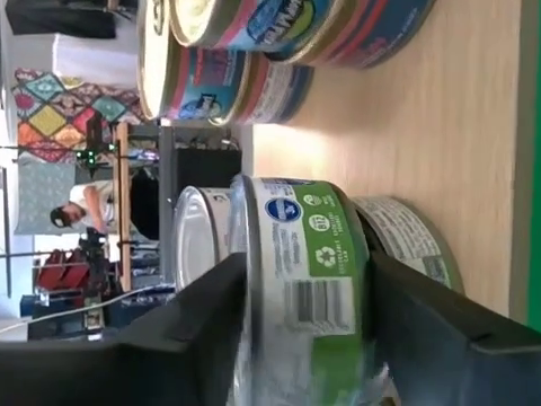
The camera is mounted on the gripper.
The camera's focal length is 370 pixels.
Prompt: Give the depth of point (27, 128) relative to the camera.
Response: 3929 mm

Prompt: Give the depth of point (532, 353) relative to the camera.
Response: 45 mm

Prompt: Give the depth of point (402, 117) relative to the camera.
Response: 155 mm

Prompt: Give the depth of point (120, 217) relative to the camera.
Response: 2759 mm

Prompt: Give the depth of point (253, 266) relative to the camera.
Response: 90 mm

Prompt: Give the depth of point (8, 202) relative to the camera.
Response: 3697 mm

